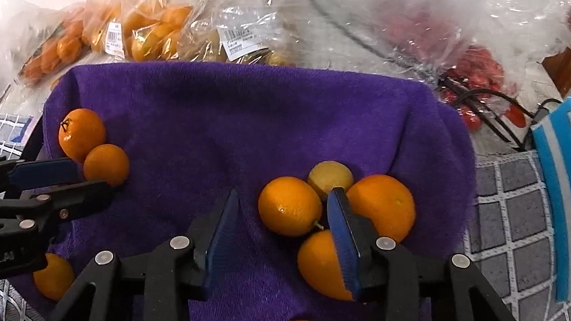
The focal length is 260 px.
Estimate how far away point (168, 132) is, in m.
0.184
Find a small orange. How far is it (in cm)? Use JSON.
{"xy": [290, 207], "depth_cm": 12.5}
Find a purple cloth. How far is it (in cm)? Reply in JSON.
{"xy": [197, 131], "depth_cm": 18.2}
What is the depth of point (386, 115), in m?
0.157
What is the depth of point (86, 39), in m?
0.270
